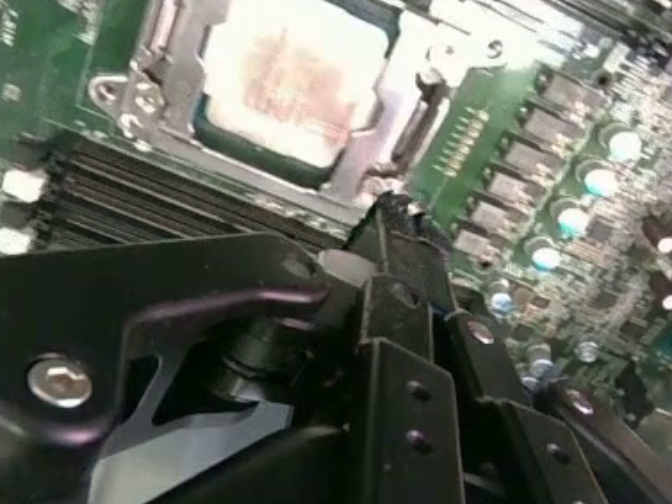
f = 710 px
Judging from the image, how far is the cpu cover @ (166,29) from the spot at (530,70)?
My estimate is 0.098m.
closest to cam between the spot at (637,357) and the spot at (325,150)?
Should be the spot at (325,150).
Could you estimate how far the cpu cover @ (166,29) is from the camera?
About 0.188m from the camera.
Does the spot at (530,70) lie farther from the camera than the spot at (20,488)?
yes
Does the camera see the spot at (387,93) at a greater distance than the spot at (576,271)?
no
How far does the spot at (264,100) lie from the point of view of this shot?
Close to 0.195m.
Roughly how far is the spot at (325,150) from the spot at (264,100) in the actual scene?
~0.022m
